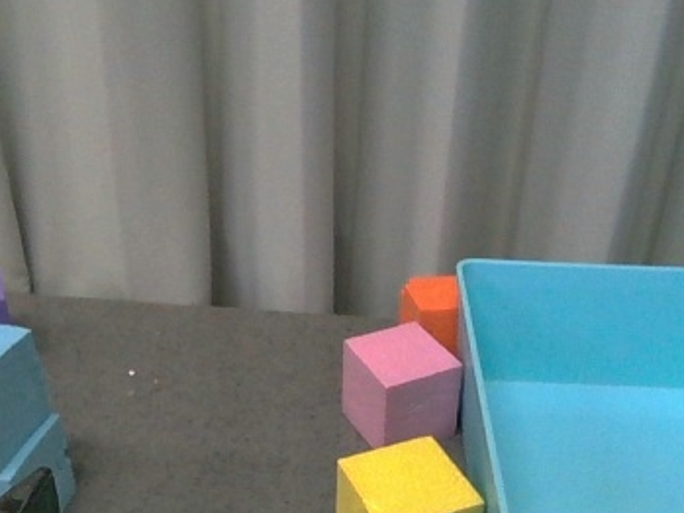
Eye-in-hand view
How far from pixel column 146, row 208 is pixel column 177, row 470 in millimeters? 246 millimetres
How far from pixel column 565, row 478 is pixel column 467, row 390 in millimeters? 91 millimetres
How far from pixel column 332, row 410 is pixel column 263, row 392 in millimeters? 56 millimetres
What is the distance between the camera and pixel column 146, row 208 in millimeters? 657 millimetres
